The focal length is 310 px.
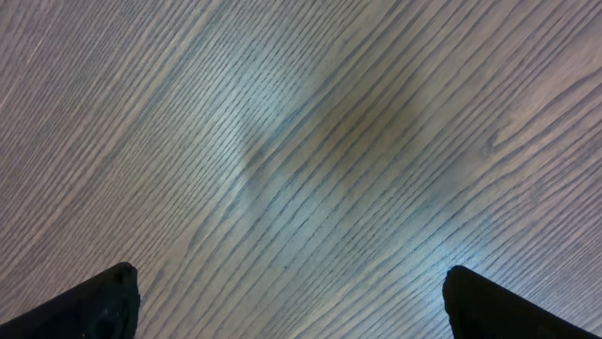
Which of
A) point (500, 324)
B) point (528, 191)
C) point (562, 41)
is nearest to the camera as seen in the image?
point (500, 324)

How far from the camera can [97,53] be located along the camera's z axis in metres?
0.214

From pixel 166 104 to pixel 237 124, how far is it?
0.174 ft

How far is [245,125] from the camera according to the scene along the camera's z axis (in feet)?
0.719

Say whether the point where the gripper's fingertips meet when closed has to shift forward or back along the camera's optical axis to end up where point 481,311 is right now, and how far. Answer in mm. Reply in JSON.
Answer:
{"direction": "back", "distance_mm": 17}

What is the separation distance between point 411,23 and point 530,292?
0.723ft

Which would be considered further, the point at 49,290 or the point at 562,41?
the point at 49,290

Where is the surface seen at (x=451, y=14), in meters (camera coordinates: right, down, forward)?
(0.100, -0.100, 0.196)

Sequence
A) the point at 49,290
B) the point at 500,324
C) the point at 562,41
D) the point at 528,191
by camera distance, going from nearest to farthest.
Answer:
1. the point at 500,324
2. the point at 562,41
3. the point at 528,191
4. the point at 49,290

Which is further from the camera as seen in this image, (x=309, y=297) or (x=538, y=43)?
(x=309, y=297)

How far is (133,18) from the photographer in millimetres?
208

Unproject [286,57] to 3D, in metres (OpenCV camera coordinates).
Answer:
(-0.008, -0.075, 0.208)

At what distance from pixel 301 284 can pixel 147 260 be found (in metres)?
0.127

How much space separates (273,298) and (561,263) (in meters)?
0.221

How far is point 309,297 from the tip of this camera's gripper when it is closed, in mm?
166

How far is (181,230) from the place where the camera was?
0.239m

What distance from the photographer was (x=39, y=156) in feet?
0.765

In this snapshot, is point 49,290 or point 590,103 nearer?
point 590,103

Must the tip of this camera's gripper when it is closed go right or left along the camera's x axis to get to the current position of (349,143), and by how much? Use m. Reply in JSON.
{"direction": "right", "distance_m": 0.037}

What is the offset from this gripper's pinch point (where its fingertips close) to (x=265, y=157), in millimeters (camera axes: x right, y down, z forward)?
(-24, -43, 128)

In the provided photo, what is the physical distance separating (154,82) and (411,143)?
0.615 feet

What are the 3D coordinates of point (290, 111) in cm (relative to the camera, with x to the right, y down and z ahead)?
(-0.6, -4.0, 21.5)

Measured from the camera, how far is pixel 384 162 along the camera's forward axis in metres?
0.219

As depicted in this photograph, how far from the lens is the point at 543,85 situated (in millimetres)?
202

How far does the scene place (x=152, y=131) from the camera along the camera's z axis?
0.224 m

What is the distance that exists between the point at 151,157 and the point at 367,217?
167 millimetres

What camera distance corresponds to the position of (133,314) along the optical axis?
9.0 cm
